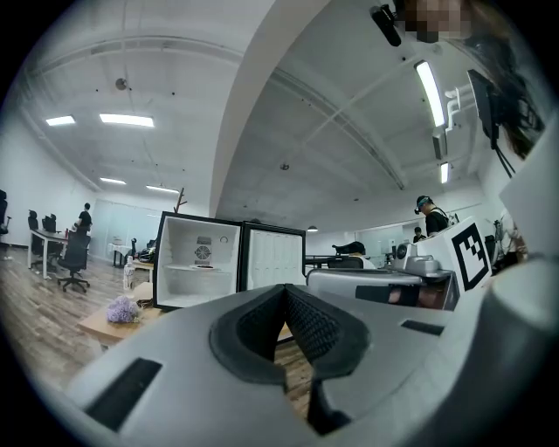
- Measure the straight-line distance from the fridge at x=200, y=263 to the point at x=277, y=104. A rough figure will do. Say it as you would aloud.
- two hundred sixty centimetres
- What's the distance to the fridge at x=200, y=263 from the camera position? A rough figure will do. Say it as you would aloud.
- seventy centimetres
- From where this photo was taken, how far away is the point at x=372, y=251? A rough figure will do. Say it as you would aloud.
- four hundred ninety-six centimetres
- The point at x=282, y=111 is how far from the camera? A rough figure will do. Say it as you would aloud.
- one hundred ninety-seven centimetres
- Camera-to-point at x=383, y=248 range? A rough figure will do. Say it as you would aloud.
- four hundred sixty-seven centimetres
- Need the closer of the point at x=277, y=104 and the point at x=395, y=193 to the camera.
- the point at x=277, y=104
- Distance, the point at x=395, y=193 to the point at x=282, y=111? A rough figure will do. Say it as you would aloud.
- five hundred eight centimetres
